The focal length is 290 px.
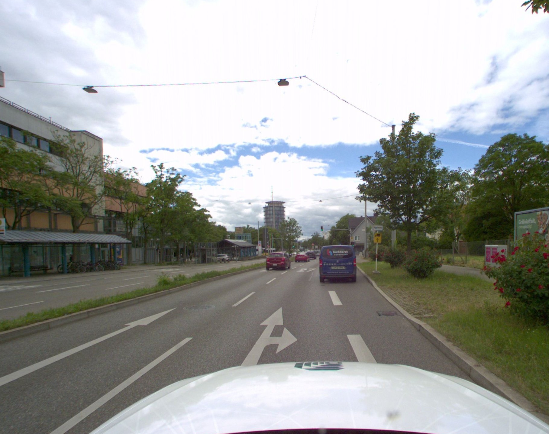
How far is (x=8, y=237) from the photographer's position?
2242 cm

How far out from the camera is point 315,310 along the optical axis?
7303 mm

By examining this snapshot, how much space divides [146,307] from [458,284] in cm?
1107

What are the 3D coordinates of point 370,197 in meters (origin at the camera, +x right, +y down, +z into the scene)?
(5.24, -1.03, 15.46)

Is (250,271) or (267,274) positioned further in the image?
(250,271)

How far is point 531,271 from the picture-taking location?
428 centimetres

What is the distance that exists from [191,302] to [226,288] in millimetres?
3469

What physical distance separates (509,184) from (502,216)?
458 centimetres

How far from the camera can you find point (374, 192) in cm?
1534

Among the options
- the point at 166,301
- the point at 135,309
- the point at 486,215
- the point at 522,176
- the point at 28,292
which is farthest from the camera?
the point at 486,215

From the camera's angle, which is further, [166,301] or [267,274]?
[267,274]

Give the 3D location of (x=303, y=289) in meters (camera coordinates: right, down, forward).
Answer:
(1.24, 2.95, 11.86)

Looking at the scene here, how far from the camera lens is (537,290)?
4066mm

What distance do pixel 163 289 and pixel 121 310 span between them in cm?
293

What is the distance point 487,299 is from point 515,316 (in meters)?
1.69

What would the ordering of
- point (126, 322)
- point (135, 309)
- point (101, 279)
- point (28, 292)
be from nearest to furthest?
1. point (126, 322)
2. point (135, 309)
3. point (28, 292)
4. point (101, 279)

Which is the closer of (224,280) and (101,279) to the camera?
(224,280)

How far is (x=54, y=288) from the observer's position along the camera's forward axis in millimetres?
16352

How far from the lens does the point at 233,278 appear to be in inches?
677

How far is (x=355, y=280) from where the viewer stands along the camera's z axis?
13.9 metres

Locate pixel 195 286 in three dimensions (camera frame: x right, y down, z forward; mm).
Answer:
(-3425, 3080, 13360)

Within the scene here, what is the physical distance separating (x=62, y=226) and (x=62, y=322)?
40.3 m

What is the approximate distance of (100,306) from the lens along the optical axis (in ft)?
26.2
